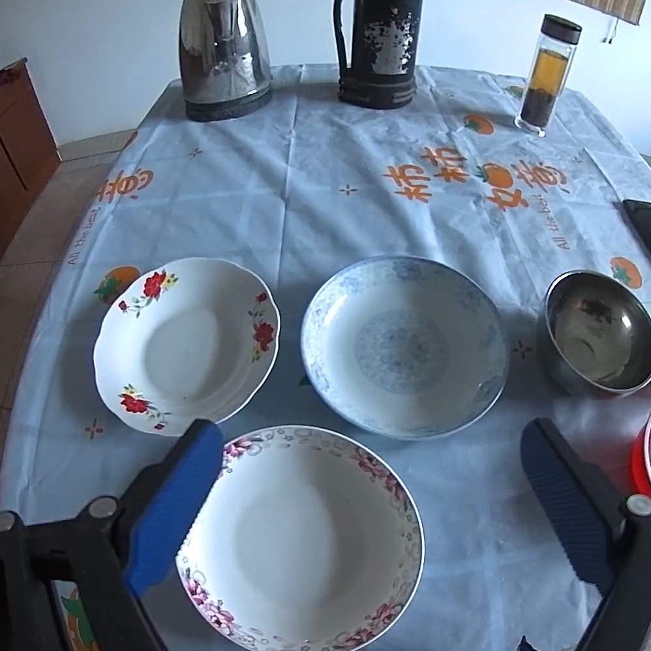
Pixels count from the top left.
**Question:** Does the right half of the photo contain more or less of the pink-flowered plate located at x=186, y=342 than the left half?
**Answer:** less

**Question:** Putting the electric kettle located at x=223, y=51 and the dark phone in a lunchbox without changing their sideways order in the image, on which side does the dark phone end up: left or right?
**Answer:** right

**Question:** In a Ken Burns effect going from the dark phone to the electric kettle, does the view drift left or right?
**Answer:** left

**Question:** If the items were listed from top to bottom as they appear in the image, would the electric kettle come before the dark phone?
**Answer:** yes

